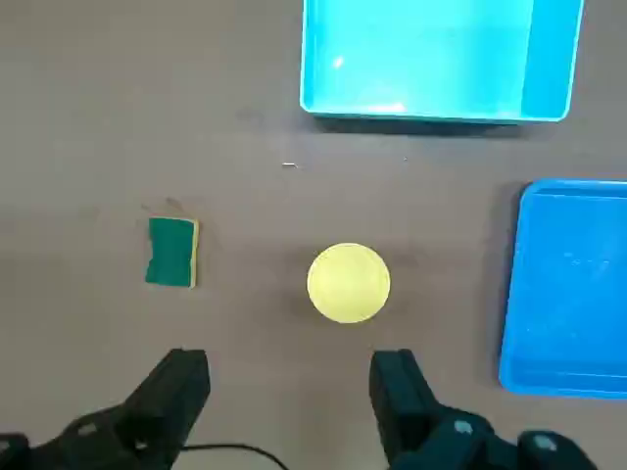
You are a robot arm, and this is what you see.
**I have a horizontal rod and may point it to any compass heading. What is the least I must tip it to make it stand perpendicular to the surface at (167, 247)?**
88°

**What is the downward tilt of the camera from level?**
81°

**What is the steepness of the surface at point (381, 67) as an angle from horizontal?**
0°

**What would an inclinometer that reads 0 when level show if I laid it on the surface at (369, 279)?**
5°

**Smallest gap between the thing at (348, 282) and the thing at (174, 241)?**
18 cm

